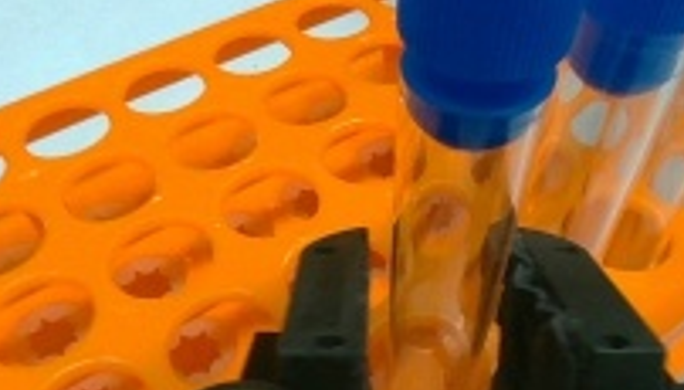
Determine whether the surface at (x=452, y=351) or the surface at (x=655, y=310) is closer to the camera. Format: JSON

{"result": "surface at (x=452, y=351)"}

Quick check: how far is the surface at (x=655, y=310) from the blue-capped tube at pixel (x=465, y=181)? Report lengths in millimetres. Format: JSON

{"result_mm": 69}

Is the surface at (x=668, y=100) at a shallower depth than the surface at (x=235, y=89)? Format: JSON

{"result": true}

Is it the case that the surface at (x=38, y=62) is closer to the camera than the blue-capped tube at pixel (x=465, y=181)? Format: JSON

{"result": false}

How far does the surface at (x=678, y=164) lie from the point of view of this shot? Report lengths in millimetres. Format: JSON

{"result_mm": 110}

Judging from the image, how far is the surface at (x=8, y=167) from the surface at (x=668, y=100)? Report lengths in millimetres. Format: JSON

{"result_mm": 123}

From this vantage point, how far off is the surface at (x=8, y=167)? Report lengths in millimetres. Format: JSON

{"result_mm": 148}

Can you estimate how far the surface at (x=452, y=351) is from the surface at (x=38, y=62)? Report lengths in millimetres. Format: JSON

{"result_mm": 220}

